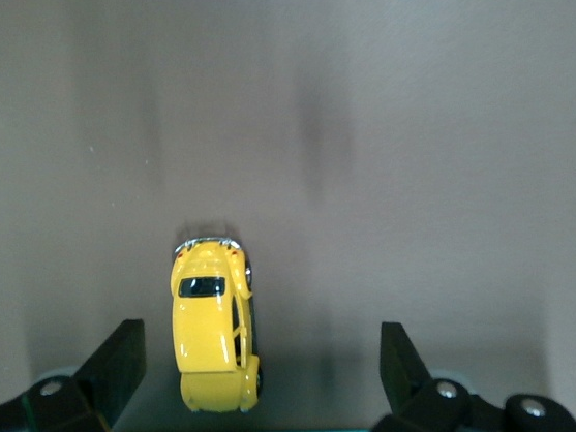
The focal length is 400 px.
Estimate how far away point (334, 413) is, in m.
0.257
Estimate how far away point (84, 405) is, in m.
0.102
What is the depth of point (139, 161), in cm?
24.9
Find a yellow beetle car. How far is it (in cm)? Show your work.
Position in the image: (218, 362)
Endpoints: (205, 236), (222, 411)
Size in the image = √((222 - 205)² + (411 - 236)²) = 176 px
Actual size ≈ 10.1 cm
Depth = focal length × actual size / size in the image = 400 × 10.1 / 176 = 23.0 cm
